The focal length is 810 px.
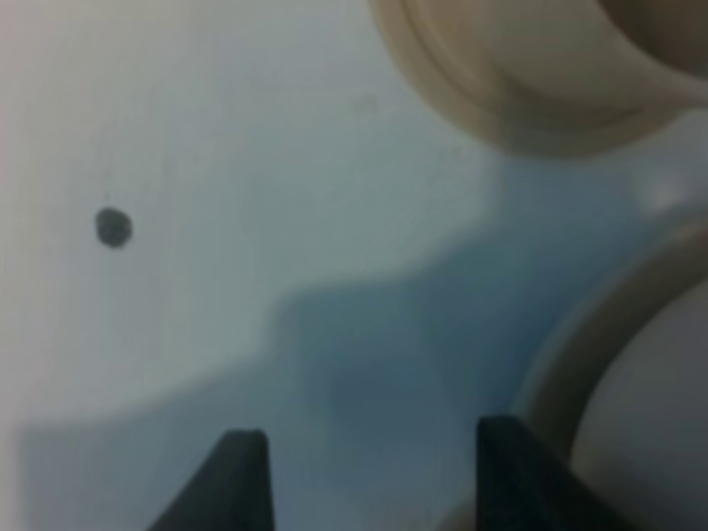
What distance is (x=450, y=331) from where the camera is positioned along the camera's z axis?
15.3 cm

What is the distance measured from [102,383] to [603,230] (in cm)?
9.6

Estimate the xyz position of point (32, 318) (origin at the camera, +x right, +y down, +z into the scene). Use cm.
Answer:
(-5.4, 0.9, 13.5)

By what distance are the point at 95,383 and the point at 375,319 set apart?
1.98 inches

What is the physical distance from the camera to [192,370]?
0.143 meters

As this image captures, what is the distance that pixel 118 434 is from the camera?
14.3 cm

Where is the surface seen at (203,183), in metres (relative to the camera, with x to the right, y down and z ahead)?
(-0.026, -0.014, 0.137)

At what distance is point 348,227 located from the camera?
14.4 centimetres

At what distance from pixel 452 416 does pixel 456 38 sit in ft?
0.230

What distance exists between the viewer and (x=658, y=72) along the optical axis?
0.338 ft

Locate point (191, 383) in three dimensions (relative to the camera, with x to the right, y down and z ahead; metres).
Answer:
(-0.029, 0.021, 0.144)

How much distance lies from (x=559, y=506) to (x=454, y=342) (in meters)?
0.062

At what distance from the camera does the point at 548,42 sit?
0.365 ft

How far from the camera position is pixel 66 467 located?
142 mm

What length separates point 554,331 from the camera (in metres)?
0.156

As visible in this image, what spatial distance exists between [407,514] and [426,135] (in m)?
0.073

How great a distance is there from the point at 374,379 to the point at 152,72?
6.7cm

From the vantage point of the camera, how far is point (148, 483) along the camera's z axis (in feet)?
0.479
